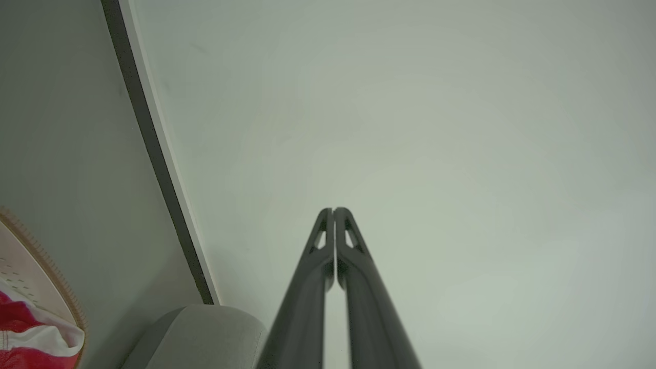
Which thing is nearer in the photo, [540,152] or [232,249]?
[540,152]

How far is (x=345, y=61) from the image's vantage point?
21.34 inches

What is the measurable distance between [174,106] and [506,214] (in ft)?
3.065

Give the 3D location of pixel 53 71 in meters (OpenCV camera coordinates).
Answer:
(-0.483, -0.217, 0.406)

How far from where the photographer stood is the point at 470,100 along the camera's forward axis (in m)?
0.570

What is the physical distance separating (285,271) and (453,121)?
0.679 metres

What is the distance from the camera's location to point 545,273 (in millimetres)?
807

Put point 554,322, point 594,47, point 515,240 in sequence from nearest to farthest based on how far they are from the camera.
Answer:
1. point 594,47
2. point 515,240
3. point 554,322

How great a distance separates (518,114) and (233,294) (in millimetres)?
1041

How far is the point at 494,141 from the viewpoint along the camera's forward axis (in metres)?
0.612

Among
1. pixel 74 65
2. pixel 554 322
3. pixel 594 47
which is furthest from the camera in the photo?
pixel 554 322

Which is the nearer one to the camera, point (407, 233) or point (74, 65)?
point (74, 65)

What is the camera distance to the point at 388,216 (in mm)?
733

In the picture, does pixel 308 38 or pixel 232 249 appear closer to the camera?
pixel 308 38

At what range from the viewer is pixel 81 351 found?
32.1 centimetres

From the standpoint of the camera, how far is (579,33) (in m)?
0.490

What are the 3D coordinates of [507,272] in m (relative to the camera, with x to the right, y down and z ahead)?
(0.593, 0.258, 0.815)

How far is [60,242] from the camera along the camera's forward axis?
0.430m

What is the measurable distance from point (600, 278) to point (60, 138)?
152.6 centimetres

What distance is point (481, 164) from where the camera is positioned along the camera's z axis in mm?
643

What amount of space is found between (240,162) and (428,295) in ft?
2.526

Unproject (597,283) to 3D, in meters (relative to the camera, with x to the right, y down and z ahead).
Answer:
(0.938, 0.308, 0.824)

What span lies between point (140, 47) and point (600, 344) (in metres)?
1.921
